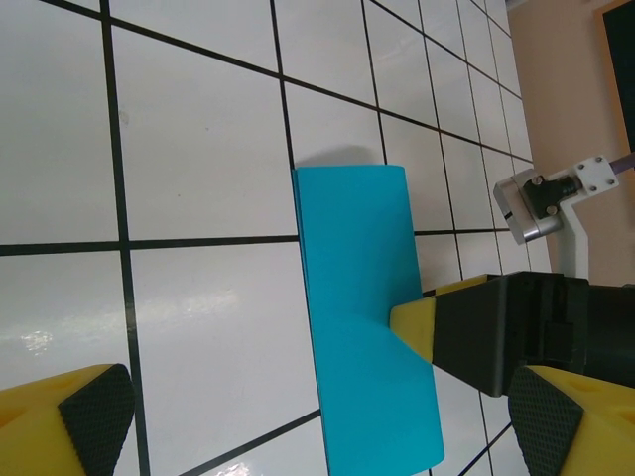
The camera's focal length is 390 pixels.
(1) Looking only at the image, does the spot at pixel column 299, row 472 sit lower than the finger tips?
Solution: yes
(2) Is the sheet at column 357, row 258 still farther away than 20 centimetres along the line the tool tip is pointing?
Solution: no
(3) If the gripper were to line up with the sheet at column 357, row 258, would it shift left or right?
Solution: right
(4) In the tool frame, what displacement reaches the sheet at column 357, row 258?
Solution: 2.4 centimetres to the right, 4.7 centimetres down, 14.6 centimetres forward
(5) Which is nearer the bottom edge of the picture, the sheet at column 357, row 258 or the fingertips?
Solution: the fingertips
